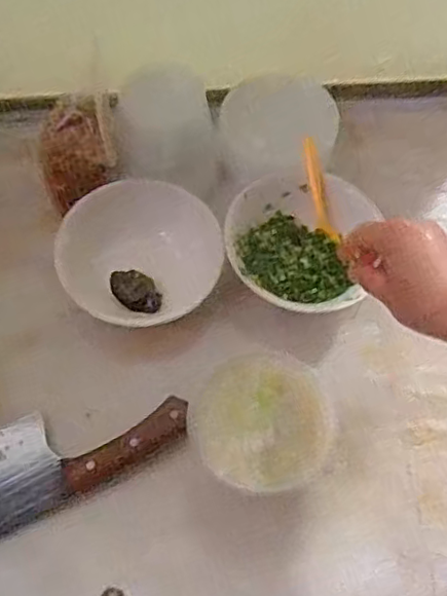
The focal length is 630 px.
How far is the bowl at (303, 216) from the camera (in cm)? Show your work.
Opposite edges: (252, 184), (362, 299)
Physical size ~ 14.6 cm
Apparent size = sqrt((362 - 252)**2 + (299 - 184)**2) = 159 px
Distance = focal length * physical size / apparent size = 630 * 14.6 / 159 = 57.8 cm
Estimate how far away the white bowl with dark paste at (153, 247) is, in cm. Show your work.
Opposite edges: (53, 253), (225, 253)
Physical size ~ 15.4 cm
Apparent size = 225 - 53 = 172 px
Distance = focal length * physical size / apparent size = 630 * 15.4 / 172 = 56.4 cm
